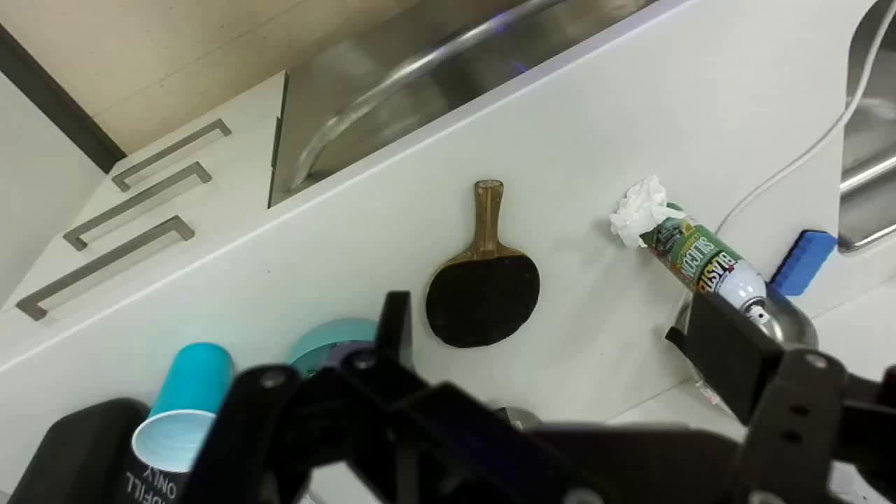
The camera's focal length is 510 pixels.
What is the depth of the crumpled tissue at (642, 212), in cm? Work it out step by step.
Physical span ≈ 7.1 cm
Endpoints: (616, 234), (666, 194)
Apparent span = sqrt((666 - 616)^2 + (234 - 194)^2) = 64 px
Depth = focal length * physical span / apparent span = 510 * 7.1 / 64 = 56.6 cm
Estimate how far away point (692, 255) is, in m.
0.543
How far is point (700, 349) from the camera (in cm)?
15.2
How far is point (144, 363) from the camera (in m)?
0.563
